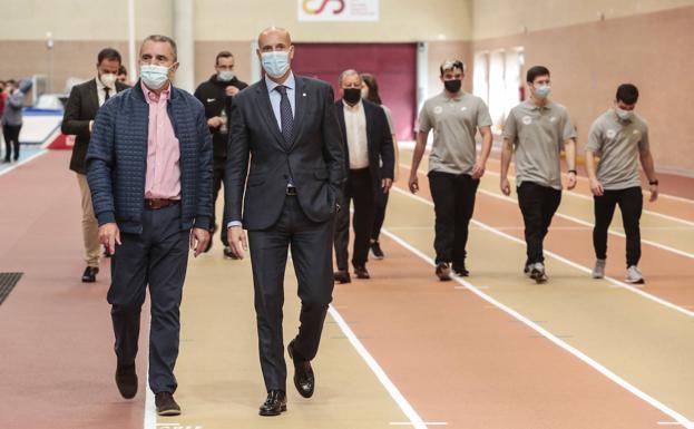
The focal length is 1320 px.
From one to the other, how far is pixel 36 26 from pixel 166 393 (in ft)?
125

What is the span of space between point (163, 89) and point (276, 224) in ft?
3.04

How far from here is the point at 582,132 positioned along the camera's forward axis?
32.1 meters

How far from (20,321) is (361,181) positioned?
11.6 ft

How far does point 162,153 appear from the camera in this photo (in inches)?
270

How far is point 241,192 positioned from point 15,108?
79.8ft

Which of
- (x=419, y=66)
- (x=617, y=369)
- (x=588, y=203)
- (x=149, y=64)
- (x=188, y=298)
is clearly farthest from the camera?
(x=419, y=66)

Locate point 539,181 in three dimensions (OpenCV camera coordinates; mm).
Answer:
(1728, -300, 11797)

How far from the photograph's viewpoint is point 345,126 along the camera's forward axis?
11812 millimetres

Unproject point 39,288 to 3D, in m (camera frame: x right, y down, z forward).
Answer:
(-2.72, 0.65, 11.63)

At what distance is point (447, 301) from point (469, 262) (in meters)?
2.58

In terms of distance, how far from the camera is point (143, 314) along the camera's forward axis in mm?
10273

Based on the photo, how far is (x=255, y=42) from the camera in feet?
141

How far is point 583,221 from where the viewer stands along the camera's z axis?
17.5m

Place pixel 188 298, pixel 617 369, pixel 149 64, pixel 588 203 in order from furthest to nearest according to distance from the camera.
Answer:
pixel 588 203, pixel 188 298, pixel 617 369, pixel 149 64

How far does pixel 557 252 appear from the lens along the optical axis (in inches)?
559

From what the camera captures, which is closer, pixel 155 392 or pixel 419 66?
pixel 155 392

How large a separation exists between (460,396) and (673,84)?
20120mm

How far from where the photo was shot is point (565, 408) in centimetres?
706

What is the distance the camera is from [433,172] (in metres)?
12.1

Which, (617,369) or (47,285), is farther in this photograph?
(47,285)

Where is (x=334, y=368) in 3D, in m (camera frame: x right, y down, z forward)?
(-0.08, 0.95, 8.15)
